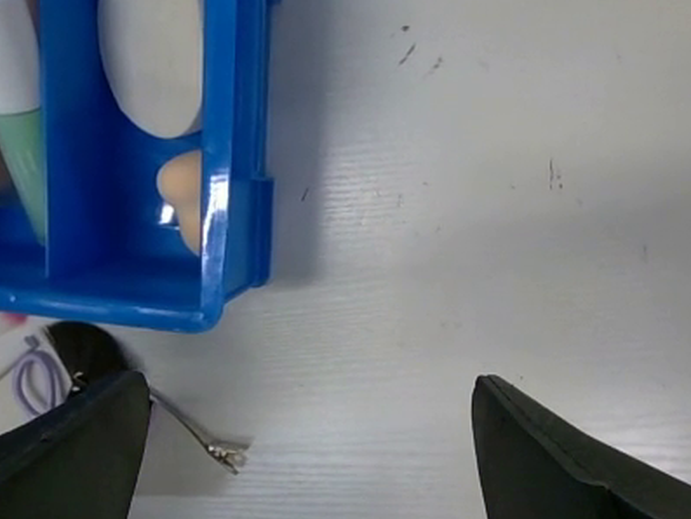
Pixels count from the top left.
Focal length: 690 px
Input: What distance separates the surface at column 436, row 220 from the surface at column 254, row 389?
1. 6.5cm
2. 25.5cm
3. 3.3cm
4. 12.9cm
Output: 4
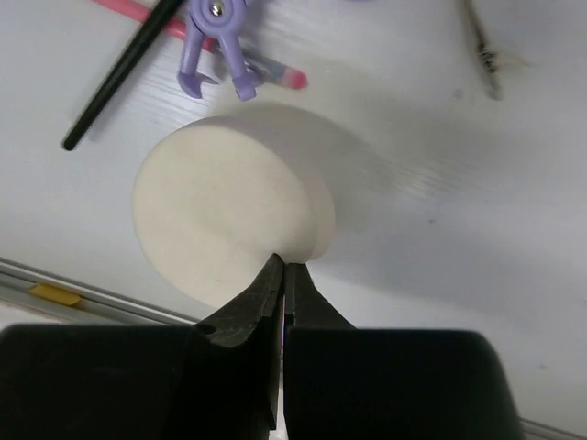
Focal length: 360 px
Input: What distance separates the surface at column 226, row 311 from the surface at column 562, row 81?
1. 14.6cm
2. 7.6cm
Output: 1
